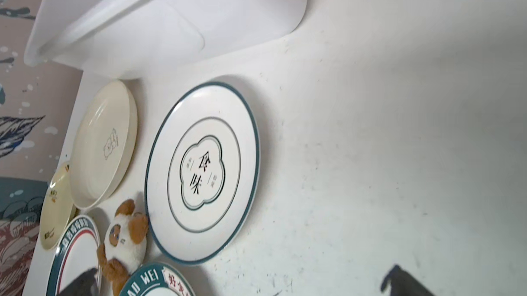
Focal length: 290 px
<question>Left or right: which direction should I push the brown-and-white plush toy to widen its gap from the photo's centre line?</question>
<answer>Left</answer>
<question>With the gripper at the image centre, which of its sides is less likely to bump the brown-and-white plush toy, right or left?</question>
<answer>Right</answer>
